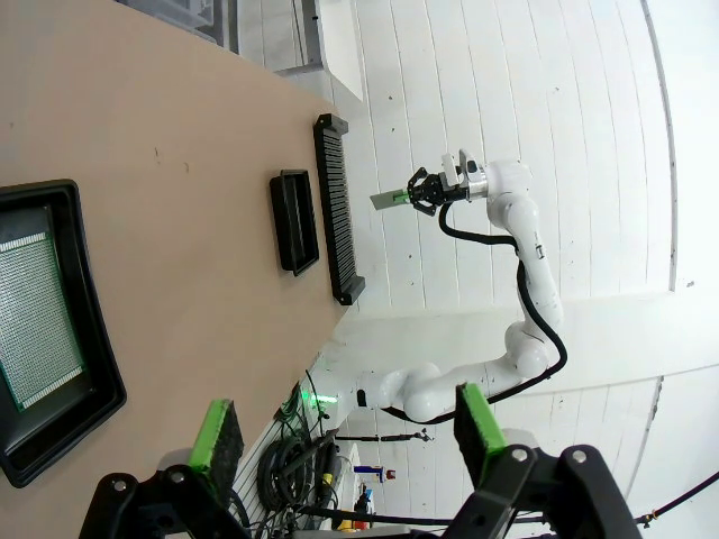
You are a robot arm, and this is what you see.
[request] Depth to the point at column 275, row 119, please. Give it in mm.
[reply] 719 mm.
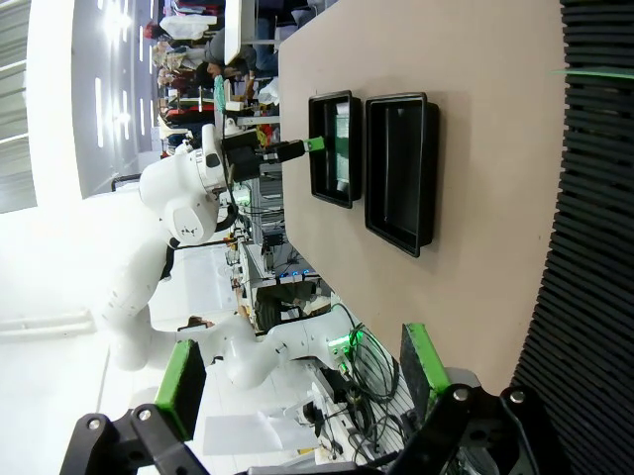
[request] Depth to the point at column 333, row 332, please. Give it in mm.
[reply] 1048 mm.
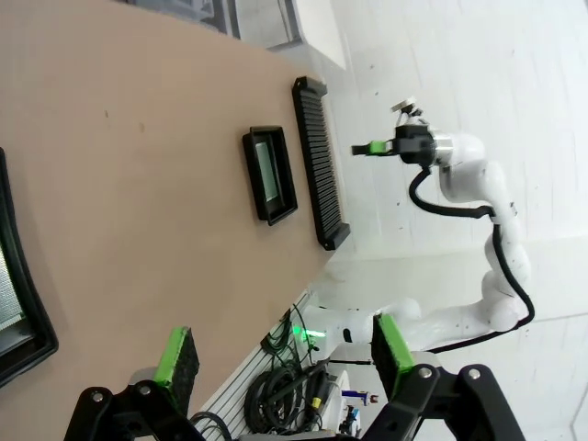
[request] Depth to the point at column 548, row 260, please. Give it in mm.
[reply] 1568 mm.
